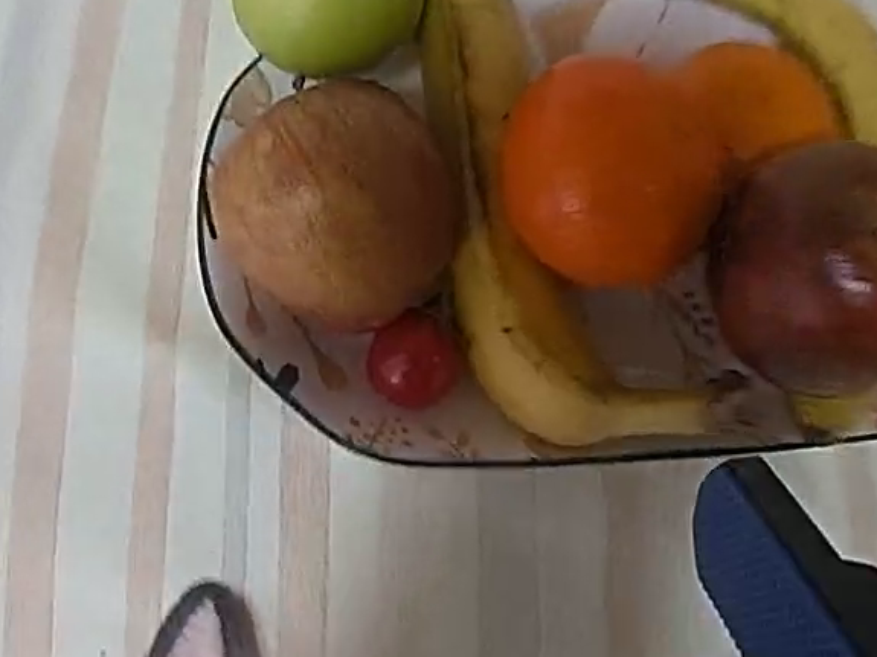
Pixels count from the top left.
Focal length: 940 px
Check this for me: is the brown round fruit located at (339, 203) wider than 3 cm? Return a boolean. true
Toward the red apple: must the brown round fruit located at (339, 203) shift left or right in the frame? right
